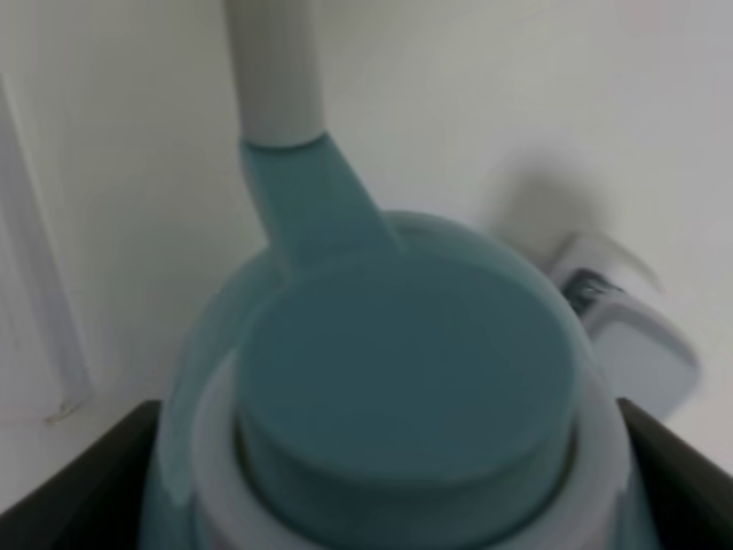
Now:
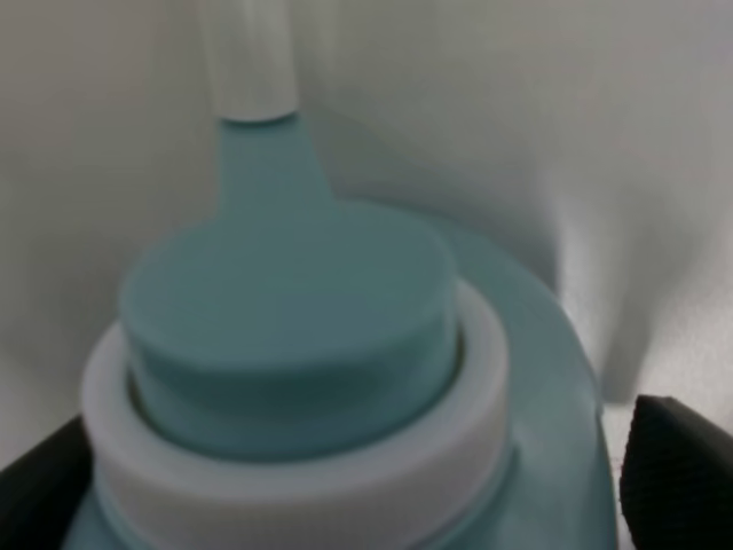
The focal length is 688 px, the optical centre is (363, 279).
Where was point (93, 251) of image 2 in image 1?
[165, 254]
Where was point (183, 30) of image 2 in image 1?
[206, 166]
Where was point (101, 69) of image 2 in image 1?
[176, 181]
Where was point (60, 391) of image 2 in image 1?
[141, 326]
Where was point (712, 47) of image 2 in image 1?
[376, 162]
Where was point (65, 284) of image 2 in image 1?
[151, 270]
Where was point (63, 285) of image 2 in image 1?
[150, 271]
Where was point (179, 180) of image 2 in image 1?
[201, 221]
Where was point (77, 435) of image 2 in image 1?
on the gripper
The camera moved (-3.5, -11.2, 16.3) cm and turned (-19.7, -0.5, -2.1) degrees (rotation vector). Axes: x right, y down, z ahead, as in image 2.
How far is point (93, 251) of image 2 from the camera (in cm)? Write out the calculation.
Same point in image 1: (165, 254)
Lens distortion: small
With the camera's turn undone = (165, 254) rotated by (19.7, 0.5, 2.1) degrees = (162, -4)
Disparity in y = -4 - 251 = -255 px
Pixels from centre = -4 - 279 = -283 px
Depth = (focal length * move down - pixels from centre * move ahead) / disparity = (688 * (-11.2) - (-283) * 16.3) / (-255) = (-7705.6 - (-4612.9)) / (-255) = -3092.7 / (-255) = 12.1 cm
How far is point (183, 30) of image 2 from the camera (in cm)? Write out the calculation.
Same point in image 1: (206, 166)
Lens distortion: small
With the camera's turn undone = (206, 166) rotated by (19.7, 0.5, 2.1) degrees = (202, -109)
Disparity in y = -109 - 30 = -139 px
Pixels from centre = -109 - 279 = -388 px
Depth = (focal length * move down - pixels from centre * move ahead) / disparity = (688 * (-11.2) - (-388) * 16.3) / (-139) = (-7705.6 - (-6324.4)) / (-139) = -1381.2 / (-139) = 9.9 cm
